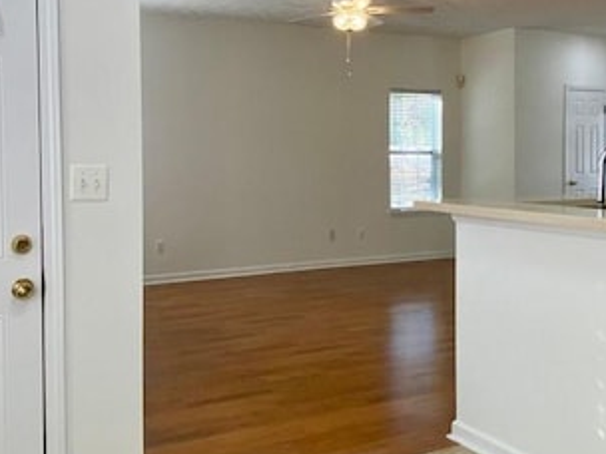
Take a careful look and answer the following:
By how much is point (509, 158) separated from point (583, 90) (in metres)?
1.36

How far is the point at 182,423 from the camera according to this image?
3.56m

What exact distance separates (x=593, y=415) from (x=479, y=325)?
61 centimetres

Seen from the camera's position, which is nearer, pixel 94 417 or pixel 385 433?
pixel 94 417

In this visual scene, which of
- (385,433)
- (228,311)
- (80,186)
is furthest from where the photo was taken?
(228,311)

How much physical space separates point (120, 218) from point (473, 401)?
1704 millimetres

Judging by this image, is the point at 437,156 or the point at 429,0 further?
the point at 437,156

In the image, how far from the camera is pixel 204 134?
24.0 ft

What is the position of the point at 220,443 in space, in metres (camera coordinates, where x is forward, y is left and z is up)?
(3.30, 0.36, -0.95)

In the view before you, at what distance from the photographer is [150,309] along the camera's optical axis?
6072 millimetres

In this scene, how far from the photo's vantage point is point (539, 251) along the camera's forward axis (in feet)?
9.07

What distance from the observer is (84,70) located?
2.29m

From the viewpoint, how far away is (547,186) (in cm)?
842

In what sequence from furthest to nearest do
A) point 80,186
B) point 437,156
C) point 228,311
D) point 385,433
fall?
point 437,156 > point 228,311 > point 385,433 > point 80,186

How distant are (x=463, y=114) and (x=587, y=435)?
6.53 meters

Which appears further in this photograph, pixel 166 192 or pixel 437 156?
pixel 437 156

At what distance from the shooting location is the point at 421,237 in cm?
871

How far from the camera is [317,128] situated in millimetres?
7880

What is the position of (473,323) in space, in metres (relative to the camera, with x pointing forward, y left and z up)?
(3.12, -0.72, -0.40)

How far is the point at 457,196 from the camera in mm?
8995

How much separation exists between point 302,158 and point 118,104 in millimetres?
5531

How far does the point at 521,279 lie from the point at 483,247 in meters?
0.23

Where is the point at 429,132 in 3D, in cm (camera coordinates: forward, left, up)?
(870, -151, 114)
